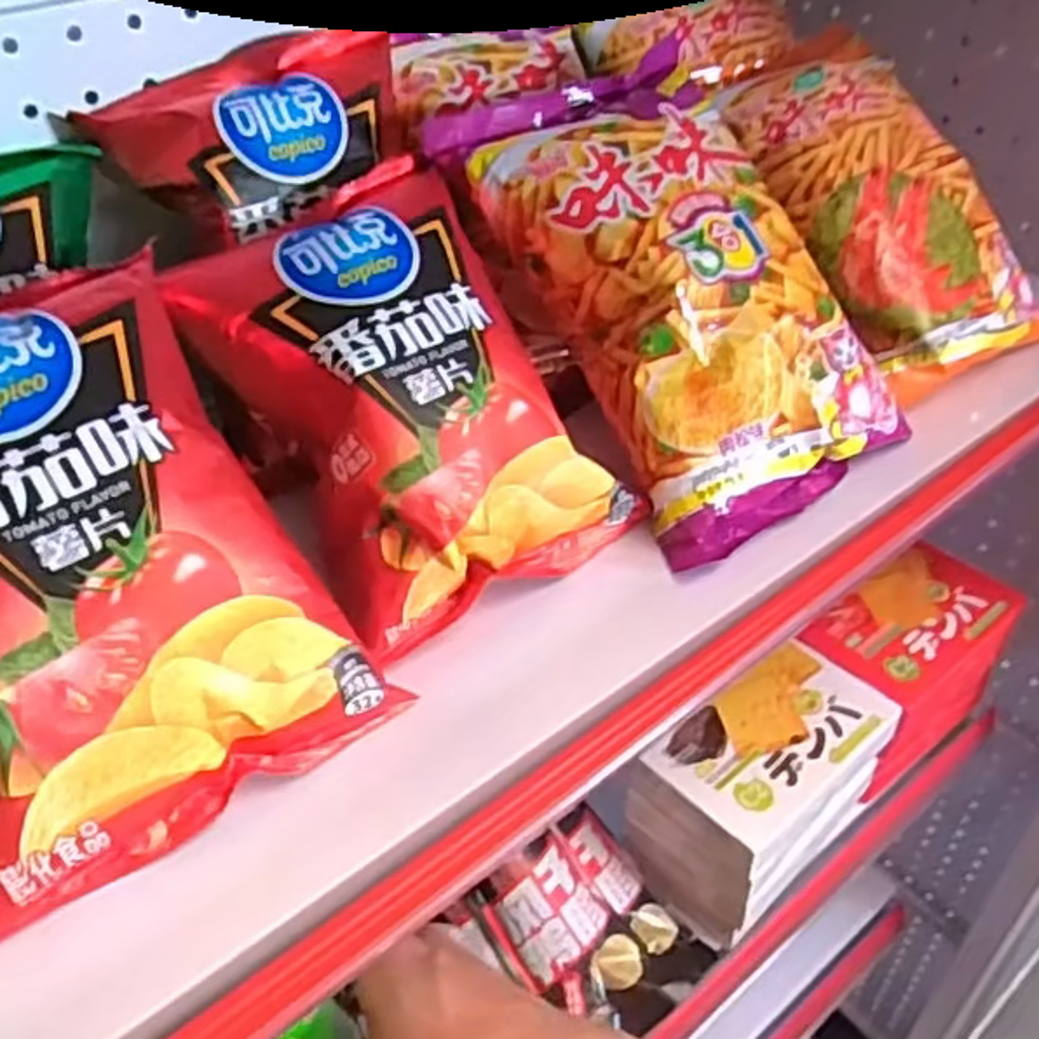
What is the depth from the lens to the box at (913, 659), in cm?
68.2
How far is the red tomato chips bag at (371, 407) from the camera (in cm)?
38.1
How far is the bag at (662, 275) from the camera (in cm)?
42.0
